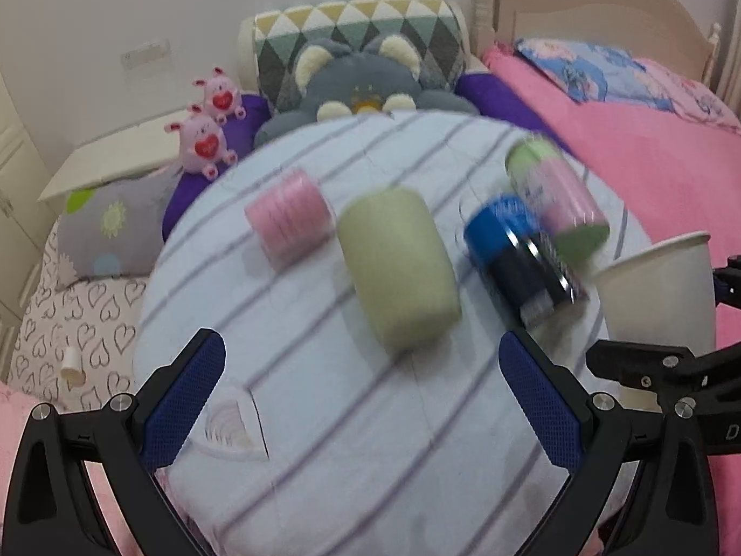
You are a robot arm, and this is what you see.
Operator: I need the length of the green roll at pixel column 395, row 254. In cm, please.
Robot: 11.4
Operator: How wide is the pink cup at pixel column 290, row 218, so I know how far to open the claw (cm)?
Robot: 6.5
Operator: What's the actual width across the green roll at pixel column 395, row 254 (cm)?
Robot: 6.9
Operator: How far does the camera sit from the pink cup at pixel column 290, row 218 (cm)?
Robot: 28.0
